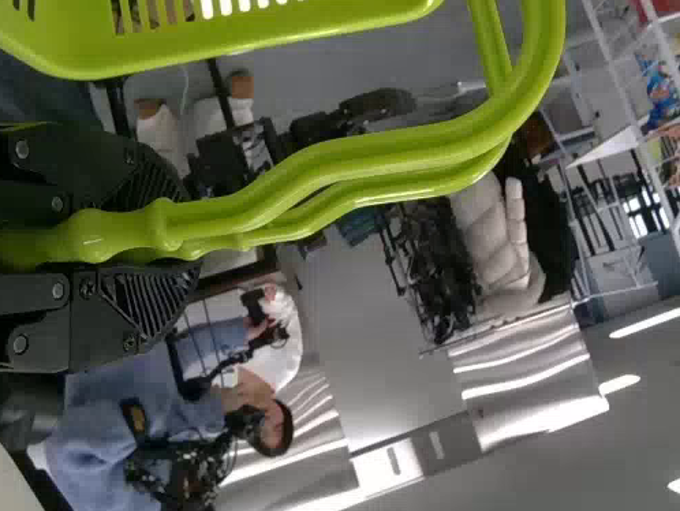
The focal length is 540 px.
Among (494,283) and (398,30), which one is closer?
(398,30)

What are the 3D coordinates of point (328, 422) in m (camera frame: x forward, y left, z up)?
(3.864, 0.079, -1.197)

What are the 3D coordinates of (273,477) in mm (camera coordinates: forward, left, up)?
(3835, 465, -1572)

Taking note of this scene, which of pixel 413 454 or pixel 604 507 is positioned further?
pixel 413 454

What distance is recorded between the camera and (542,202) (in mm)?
3441

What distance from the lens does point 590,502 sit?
316.2cm

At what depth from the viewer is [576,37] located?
3026 millimetres

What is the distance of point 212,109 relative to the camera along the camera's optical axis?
231.4 centimetres

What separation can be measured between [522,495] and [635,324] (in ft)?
17.078

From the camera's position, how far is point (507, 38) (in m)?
2.872

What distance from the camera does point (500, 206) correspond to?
3389 millimetres

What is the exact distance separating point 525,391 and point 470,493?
0.840 metres

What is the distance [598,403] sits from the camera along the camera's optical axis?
3.865m

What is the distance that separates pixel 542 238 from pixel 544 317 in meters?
0.760

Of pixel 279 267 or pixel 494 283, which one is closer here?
pixel 279 267

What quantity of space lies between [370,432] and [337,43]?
9.707ft

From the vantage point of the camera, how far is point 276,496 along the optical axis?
382.6cm
